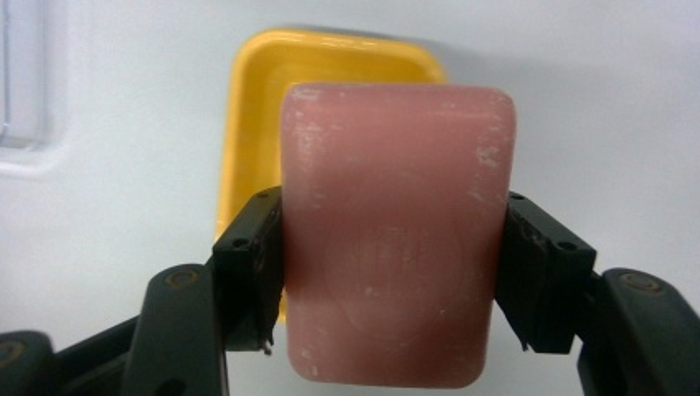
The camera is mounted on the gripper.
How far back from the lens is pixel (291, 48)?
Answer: 15.4cm
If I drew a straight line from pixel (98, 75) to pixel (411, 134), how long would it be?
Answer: 20.3cm
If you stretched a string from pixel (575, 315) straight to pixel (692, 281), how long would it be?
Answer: 18.7cm
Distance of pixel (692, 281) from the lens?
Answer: 18.8cm
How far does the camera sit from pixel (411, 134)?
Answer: 6.7cm
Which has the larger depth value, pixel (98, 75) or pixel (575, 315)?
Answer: Pixel (98, 75)
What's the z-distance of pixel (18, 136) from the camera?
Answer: 20.0cm
